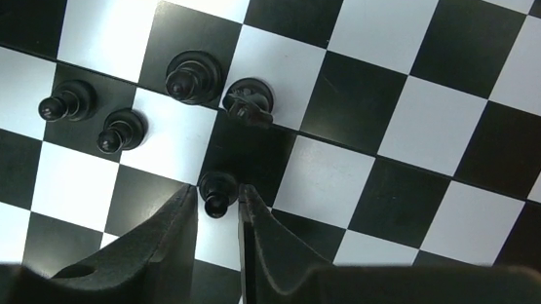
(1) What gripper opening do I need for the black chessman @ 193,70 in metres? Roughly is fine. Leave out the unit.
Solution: 0.02
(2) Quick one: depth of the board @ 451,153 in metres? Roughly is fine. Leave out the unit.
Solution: 0.16
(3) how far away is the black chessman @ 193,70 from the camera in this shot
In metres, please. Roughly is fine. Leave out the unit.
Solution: 0.14
